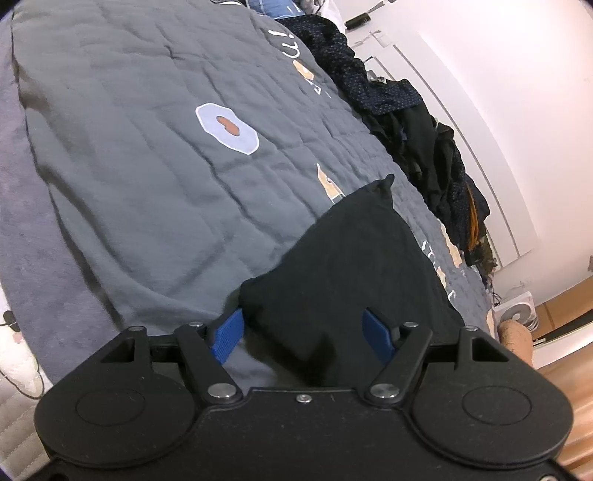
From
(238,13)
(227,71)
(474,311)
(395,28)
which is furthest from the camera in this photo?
(395,28)

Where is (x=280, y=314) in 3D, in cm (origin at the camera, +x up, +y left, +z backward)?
(-4.2, 1.4, -16.1)

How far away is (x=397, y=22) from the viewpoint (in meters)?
1.341

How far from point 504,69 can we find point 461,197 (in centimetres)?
125.3

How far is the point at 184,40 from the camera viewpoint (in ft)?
0.771

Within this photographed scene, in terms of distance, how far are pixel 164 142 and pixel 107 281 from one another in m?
0.106

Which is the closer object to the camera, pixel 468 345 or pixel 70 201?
pixel 468 345

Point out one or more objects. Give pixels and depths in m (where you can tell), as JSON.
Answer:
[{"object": "small fan", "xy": [518, 315], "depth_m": 1.489}, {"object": "black garment", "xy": [353, 266]}, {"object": "grey quilt", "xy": [148, 165], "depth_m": 0.151}]

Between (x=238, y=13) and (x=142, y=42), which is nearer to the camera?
(x=142, y=42)

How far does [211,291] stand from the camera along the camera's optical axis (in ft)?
0.510

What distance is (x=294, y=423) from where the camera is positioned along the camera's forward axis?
0.168 ft

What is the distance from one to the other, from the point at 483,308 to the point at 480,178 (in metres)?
0.969

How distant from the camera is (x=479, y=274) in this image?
1173mm

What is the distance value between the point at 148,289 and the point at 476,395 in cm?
14.3

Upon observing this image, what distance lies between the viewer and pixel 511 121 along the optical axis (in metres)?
1.288

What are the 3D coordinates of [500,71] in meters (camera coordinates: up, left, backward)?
(1.124, -1.286, -1.190)

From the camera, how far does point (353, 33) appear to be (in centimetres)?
150.0

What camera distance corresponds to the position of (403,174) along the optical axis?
68.7 cm
